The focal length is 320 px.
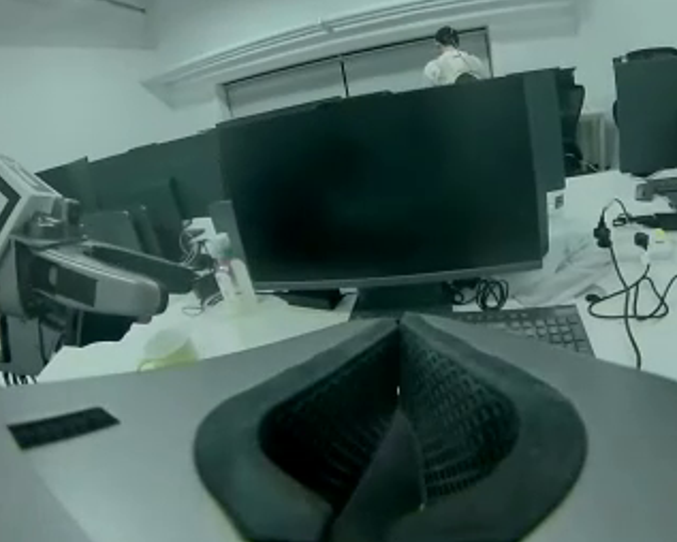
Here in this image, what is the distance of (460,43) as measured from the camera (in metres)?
2.75

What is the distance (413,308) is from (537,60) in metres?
3.45

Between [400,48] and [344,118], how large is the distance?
345.6 cm

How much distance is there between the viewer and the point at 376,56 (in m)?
3.14

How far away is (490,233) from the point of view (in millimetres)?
479

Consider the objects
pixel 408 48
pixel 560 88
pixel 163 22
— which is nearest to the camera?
pixel 560 88

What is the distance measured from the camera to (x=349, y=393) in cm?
8.6

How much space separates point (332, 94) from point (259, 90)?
1041 mm

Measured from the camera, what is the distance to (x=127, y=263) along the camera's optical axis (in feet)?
0.97

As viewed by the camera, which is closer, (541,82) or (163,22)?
(541,82)

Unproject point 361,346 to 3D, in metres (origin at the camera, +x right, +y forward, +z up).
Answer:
(0.006, 0.091, -0.021)

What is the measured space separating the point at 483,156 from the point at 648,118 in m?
0.64

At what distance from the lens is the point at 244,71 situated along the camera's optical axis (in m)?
3.55

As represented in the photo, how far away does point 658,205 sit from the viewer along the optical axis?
659mm

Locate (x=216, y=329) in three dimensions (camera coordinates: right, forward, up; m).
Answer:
(-0.282, 0.790, -0.144)

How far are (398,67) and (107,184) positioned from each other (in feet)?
10.58

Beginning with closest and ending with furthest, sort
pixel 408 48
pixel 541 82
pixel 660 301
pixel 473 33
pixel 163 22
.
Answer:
pixel 660 301 < pixel 541 82 < pixel 473 33 < pixel 408 48 < pixel 163 22

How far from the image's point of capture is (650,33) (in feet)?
3.87

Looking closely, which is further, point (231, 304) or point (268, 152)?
point (231, 304)

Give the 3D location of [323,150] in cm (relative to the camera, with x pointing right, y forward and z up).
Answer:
(-2.8, 49.8, 19.0)

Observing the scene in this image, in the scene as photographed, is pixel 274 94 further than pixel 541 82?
Yes

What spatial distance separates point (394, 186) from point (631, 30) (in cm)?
283.1

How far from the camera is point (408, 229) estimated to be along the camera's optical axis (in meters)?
0.52
